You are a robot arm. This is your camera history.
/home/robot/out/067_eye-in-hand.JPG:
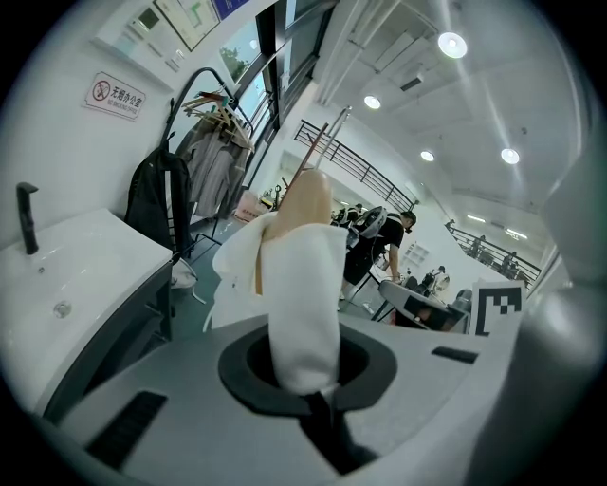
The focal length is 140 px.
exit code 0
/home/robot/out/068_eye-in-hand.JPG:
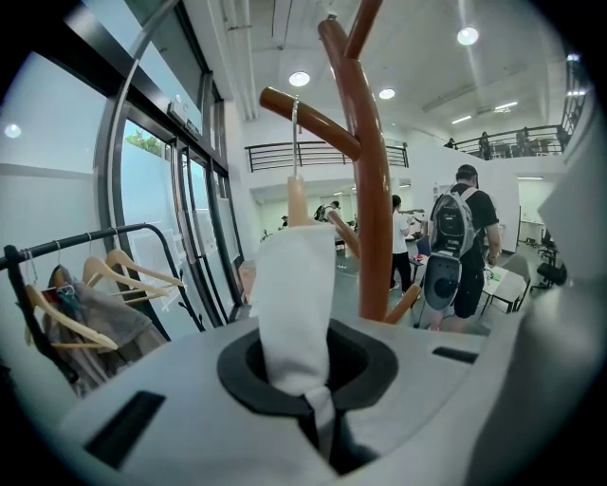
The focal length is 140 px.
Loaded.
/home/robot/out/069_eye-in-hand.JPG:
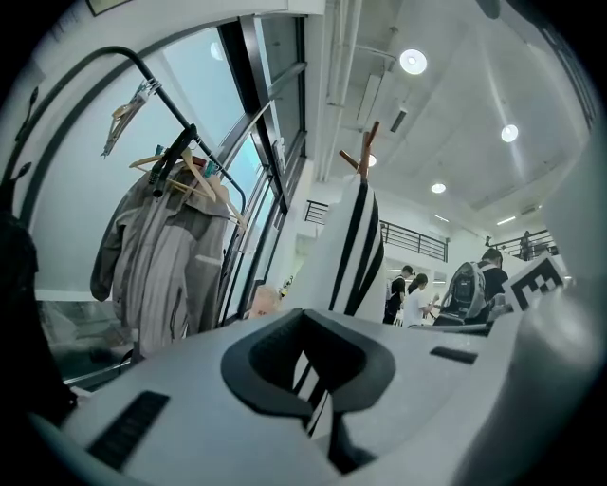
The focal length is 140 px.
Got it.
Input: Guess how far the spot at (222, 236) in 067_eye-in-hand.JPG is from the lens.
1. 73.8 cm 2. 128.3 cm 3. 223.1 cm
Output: 3. 223.1 cm
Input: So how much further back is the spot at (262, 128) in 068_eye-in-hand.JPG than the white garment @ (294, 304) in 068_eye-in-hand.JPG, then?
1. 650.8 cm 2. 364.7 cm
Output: 2. 364.7 cm
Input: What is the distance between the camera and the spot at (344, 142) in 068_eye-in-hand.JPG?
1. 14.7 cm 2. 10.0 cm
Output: 2. 10.0 cm
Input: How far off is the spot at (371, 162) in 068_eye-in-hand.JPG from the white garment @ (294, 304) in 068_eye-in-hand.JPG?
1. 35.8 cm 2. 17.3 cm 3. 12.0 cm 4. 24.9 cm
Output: 3. 12.0 cm
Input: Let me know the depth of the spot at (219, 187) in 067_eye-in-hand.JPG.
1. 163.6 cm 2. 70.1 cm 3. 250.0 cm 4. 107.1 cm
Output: 4. 107.1 cm
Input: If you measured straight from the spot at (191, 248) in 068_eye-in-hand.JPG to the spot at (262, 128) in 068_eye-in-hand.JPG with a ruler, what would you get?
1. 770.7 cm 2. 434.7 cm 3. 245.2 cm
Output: 2. 434.7 cm
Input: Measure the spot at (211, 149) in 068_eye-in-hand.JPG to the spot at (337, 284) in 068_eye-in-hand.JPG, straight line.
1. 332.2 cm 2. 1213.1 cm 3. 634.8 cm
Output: 1. 332.2 cm
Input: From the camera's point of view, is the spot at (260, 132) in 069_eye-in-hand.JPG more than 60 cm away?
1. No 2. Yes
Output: 2. Yes
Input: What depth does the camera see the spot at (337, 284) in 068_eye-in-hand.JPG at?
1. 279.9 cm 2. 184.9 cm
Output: 1. 279.9 cm
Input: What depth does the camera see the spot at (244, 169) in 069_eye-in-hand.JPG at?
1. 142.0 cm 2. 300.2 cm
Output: 1. 142.0 cm
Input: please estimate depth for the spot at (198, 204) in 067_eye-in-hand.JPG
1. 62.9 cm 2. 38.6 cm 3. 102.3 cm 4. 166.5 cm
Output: 3. 102.3 cm
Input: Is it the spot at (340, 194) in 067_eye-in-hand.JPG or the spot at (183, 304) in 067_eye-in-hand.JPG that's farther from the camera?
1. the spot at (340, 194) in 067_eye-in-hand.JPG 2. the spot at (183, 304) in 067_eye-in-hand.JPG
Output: 1. the spot at (340, 194) in 067_eye-in-hand.JPG
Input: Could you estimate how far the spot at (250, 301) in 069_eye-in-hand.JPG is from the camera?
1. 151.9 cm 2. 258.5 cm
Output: 2. 258.5 cm
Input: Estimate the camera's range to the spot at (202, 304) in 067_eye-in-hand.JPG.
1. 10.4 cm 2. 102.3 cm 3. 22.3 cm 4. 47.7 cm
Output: 2. 102.3 cm
